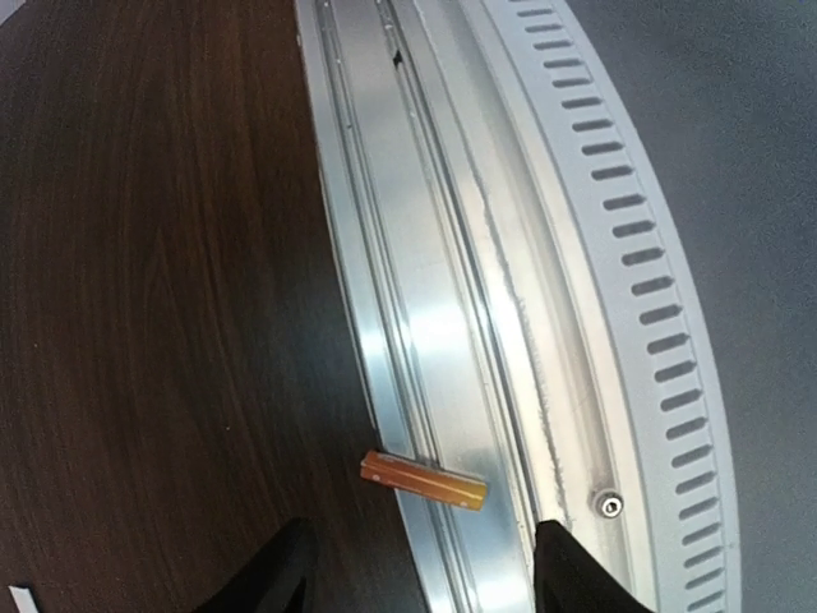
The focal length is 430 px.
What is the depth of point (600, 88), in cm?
15.3
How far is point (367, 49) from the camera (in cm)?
17.0
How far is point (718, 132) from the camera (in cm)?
14.4
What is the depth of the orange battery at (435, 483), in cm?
14.8
